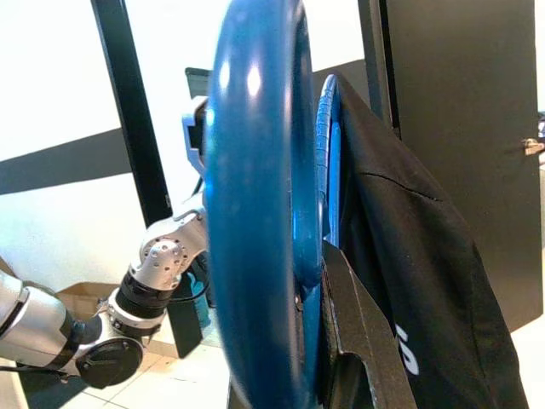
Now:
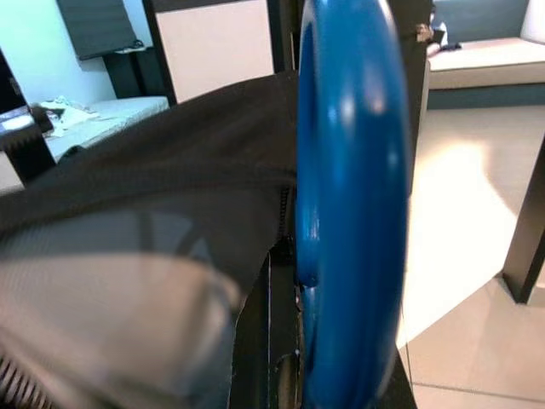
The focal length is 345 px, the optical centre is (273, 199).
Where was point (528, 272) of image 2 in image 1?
out of view
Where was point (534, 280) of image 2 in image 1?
out of view
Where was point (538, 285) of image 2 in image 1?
out of view
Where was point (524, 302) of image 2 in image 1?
out of view
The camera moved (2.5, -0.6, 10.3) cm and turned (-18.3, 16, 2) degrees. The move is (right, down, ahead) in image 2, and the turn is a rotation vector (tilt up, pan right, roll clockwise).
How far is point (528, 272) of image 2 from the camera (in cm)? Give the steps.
Match in image 1: out of view, so can't triangulate
Depth ≈ 99.9 cm
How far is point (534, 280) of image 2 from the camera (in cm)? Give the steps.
Match in image 1: out of view, so can't triangulate
Depth ≈ 101.1 cm
